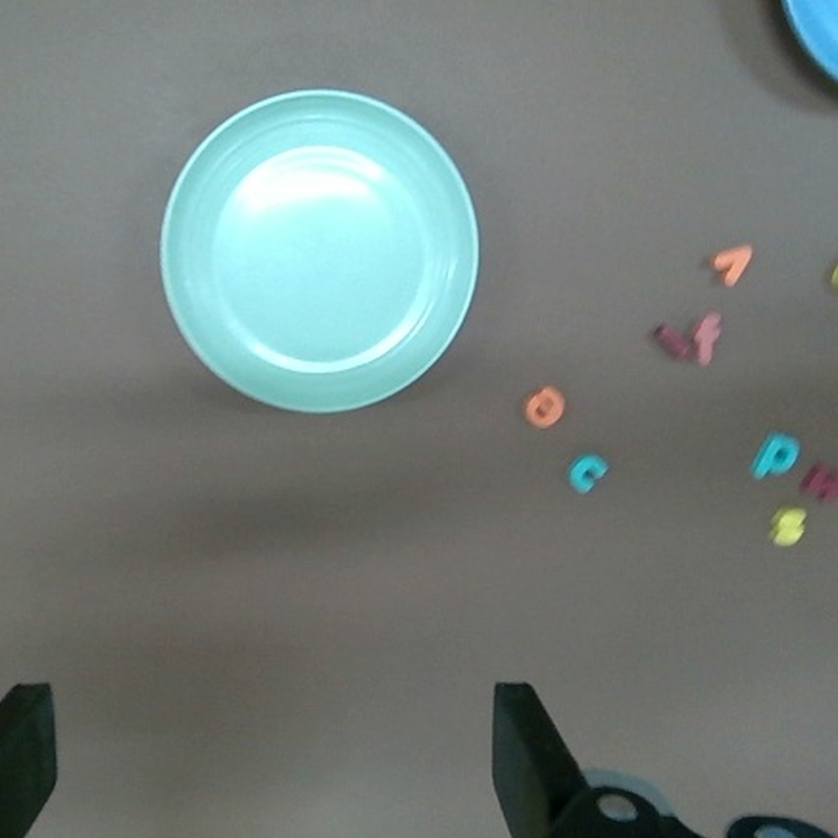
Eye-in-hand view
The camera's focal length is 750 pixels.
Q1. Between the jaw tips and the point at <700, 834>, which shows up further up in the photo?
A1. the jaw tips

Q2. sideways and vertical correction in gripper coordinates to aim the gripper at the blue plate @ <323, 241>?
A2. 10 mm to the right, then 148 mm up

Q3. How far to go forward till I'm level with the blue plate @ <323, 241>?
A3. 331 mm

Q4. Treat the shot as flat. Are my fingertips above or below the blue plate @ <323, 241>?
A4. below

